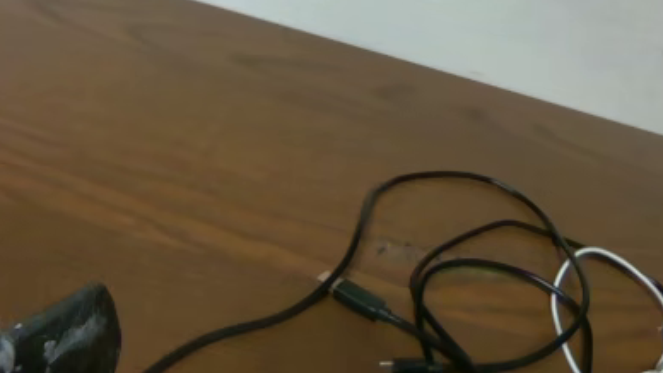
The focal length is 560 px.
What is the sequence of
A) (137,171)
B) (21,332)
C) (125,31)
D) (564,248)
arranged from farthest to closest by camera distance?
(125,31)
(564,248)
(137,171)
(21,332)

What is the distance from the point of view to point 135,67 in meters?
0.468

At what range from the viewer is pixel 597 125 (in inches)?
23.31

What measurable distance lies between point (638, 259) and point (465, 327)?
18.4 cm

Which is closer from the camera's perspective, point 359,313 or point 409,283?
point 359,313

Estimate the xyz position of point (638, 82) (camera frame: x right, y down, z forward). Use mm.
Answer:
(342, -115, 581)

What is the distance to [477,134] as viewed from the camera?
0.510m

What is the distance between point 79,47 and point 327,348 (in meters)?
0.338

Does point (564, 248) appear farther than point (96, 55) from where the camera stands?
No

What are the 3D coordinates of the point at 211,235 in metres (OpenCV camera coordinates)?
(-0.070, 0.028, 0.339)

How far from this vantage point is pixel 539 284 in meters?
0.365

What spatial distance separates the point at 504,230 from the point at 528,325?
3.47 inches

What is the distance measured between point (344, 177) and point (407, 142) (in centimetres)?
8.5

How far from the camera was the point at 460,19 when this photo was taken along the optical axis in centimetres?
56.7

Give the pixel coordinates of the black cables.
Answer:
[491, 298]

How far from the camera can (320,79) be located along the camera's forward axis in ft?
1.721

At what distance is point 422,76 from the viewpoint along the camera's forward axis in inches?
22.90

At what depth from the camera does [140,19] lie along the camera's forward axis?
1.754ft
